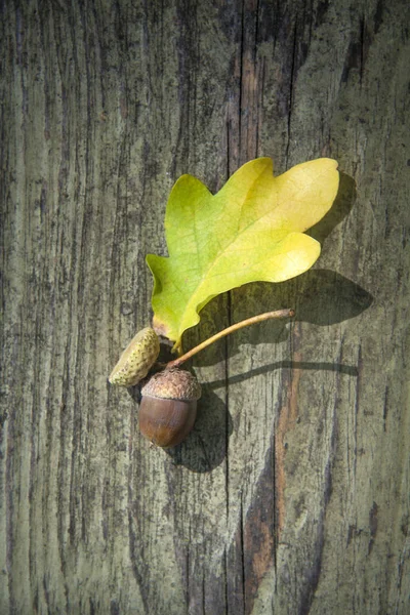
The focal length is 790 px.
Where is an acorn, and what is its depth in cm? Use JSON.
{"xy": [168, 407], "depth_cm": 24.8}
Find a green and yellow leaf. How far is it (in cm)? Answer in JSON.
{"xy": [237, 236], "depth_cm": 25.4}
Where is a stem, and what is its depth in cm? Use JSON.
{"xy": [231, 331], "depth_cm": 25.2}
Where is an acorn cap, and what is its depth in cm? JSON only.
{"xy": [172, 385], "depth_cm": 24.9}
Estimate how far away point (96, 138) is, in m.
0.265
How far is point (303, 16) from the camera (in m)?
0.257
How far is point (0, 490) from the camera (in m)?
0.273
